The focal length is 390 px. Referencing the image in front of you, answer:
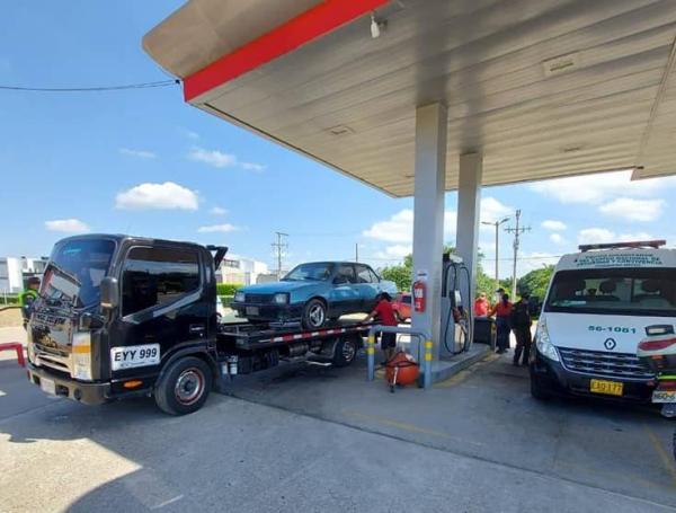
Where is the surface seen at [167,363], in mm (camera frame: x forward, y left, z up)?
(4812, 2132, -1337)

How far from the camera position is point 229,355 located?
576cm

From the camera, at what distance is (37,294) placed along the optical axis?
5.06 m

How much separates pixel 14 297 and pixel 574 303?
115ft

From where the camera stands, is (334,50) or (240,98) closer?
(334,50)

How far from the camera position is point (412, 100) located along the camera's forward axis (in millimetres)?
7145

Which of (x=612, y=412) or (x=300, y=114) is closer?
(x=612, y=412)

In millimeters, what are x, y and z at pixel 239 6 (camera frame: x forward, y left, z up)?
(5375, 1375, 3489)

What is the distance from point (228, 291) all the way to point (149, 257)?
26.4 metres

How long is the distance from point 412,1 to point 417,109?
281cm

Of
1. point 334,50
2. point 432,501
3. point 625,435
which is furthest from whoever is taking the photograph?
point 334,50

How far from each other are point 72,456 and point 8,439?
1077 mm

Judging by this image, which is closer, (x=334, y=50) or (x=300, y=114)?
(x=334, y=50)

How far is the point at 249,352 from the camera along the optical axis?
19.2ft

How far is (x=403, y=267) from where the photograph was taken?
36719 millimetres

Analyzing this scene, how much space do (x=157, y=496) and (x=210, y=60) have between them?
6181 mm

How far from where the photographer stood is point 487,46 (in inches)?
216

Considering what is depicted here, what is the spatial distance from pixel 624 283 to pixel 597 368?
1600mm

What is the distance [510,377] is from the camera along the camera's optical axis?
7.20m

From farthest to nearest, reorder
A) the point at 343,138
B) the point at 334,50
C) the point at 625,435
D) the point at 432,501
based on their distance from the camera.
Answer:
the point at 343,138 → the point at 334,50 → the point at 625,435 → the point at 432,501

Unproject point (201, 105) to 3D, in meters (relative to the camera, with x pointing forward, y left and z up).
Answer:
(7.31, 2.60, 2.86)

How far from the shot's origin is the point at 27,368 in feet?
16.2

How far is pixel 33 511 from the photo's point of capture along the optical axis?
303cm
